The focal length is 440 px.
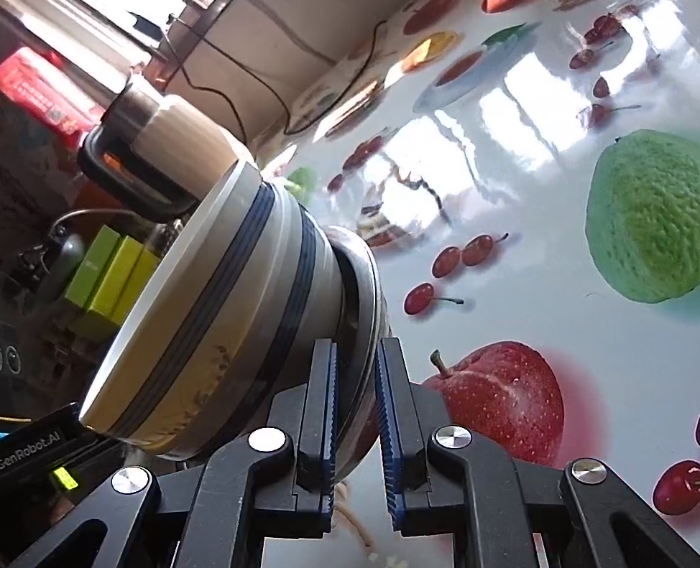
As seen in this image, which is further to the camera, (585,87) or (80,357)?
(80,357)

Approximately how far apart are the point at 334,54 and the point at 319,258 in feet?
2.124

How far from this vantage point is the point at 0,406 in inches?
6.98

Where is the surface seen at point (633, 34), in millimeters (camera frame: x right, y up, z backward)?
(173, 145, -194)

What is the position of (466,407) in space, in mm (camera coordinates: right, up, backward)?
(50, -55, -184)

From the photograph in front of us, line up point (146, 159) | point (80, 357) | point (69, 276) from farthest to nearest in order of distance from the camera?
point (80, 357), point (69, 276), point (146, 159)

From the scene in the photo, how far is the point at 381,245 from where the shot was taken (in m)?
0.293

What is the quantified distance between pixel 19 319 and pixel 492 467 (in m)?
1.347

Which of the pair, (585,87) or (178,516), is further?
(585,87)

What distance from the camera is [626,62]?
193 mm

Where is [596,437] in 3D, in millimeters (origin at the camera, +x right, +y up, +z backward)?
(87, -57, -133)

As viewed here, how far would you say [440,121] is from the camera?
31.5 cm

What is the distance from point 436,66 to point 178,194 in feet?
1.239

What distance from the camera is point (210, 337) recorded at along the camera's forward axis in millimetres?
102

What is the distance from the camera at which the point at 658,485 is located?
0.106 meters

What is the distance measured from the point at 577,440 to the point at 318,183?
0.348 m

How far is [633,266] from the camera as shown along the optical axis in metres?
0.151

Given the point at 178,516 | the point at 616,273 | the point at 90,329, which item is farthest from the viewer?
the point at 90,329

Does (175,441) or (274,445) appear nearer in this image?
(274,445)

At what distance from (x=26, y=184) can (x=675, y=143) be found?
1201 mm

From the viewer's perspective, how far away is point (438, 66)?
0.368 meters

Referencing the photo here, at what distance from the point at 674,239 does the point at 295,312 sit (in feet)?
0.479

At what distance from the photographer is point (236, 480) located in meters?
0.070
